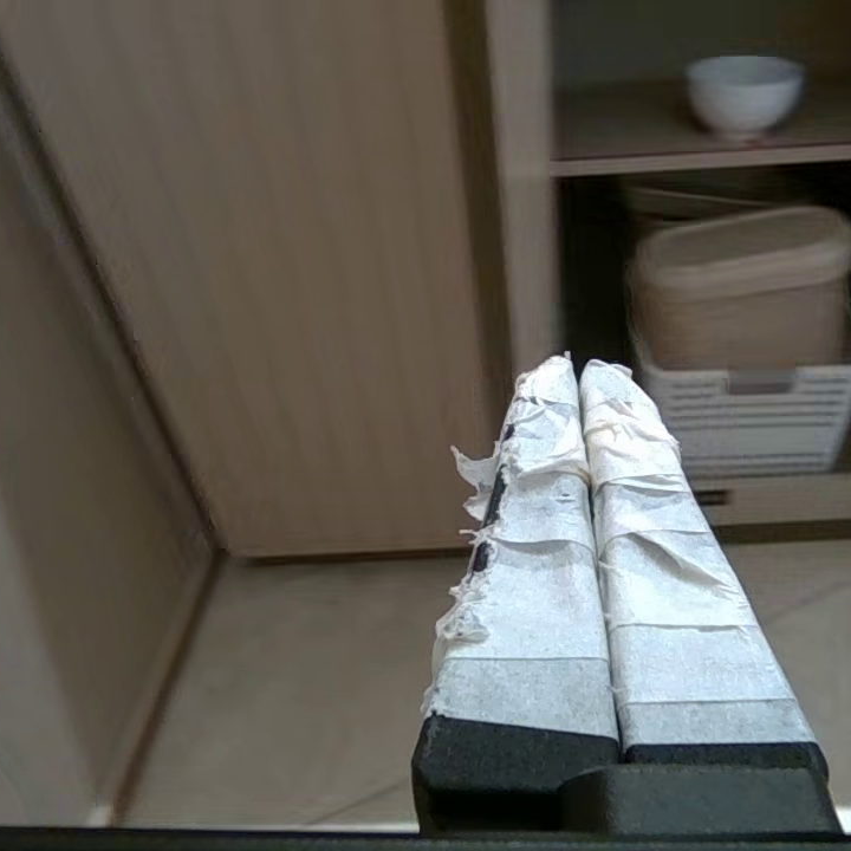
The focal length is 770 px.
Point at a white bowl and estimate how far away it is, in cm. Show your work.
Location: (745, 86)
Endpoints: (689, 98), (798, 98)
Span in the image = 798 − 689 = 109 px
Physical span ≈ 10.9 cm
Distance = focal length × physical span ÷ span in the image = 770 × 10.9 ÷ 109 = 77.0 cm
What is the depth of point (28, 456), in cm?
69.3
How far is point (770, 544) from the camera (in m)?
1.026
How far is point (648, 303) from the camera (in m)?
0.878
